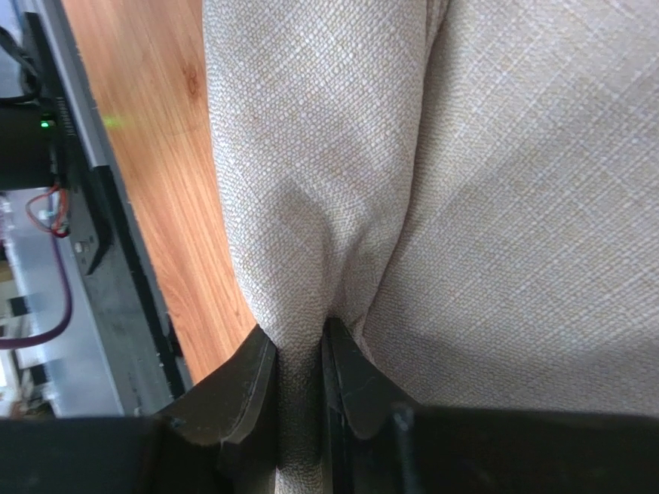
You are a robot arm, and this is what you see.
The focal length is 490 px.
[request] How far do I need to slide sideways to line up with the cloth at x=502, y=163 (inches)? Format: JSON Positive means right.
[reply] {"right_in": 1.7}
